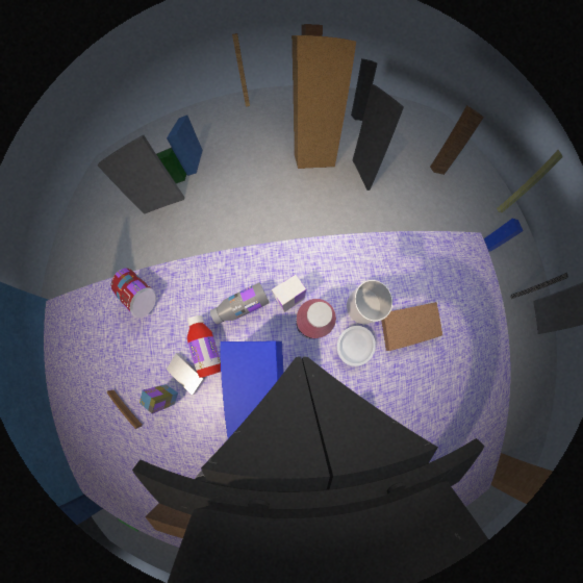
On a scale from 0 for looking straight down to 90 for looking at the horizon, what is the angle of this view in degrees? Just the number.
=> 15
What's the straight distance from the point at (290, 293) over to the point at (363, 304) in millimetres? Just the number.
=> 155
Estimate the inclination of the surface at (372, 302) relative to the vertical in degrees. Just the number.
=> 89
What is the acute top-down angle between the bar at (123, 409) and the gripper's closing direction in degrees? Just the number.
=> 32
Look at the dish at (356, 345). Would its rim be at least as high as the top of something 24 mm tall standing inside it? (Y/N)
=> N
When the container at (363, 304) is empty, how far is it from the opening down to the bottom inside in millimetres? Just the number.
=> 52
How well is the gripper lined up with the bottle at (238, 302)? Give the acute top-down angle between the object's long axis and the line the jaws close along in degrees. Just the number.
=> 26
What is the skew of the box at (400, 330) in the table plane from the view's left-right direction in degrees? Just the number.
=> 7
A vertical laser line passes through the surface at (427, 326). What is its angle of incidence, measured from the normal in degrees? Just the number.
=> 0
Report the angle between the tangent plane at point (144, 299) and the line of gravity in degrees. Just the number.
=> 0
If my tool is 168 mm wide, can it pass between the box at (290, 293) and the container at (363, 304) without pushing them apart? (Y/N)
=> N
